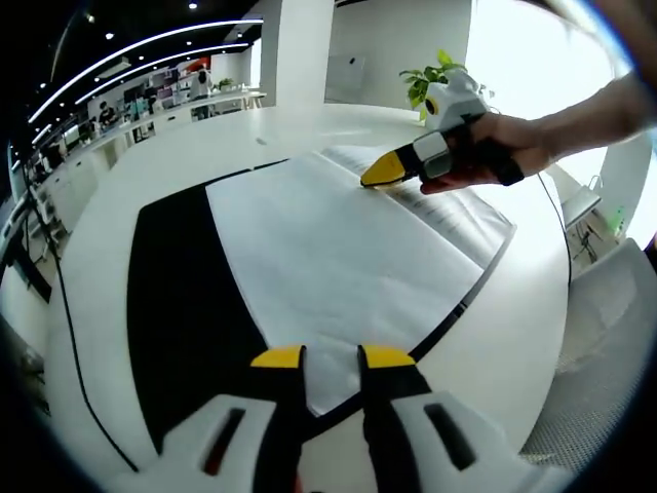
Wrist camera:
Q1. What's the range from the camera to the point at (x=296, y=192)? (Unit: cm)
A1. 24.7

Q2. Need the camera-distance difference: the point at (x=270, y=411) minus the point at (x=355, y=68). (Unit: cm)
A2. -230.3

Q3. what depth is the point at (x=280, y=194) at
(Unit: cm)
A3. 24.3

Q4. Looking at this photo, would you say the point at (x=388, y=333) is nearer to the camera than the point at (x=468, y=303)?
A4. yep

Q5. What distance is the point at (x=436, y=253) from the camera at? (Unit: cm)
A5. 18.4

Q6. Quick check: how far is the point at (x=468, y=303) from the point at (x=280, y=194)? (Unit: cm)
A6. 22.7

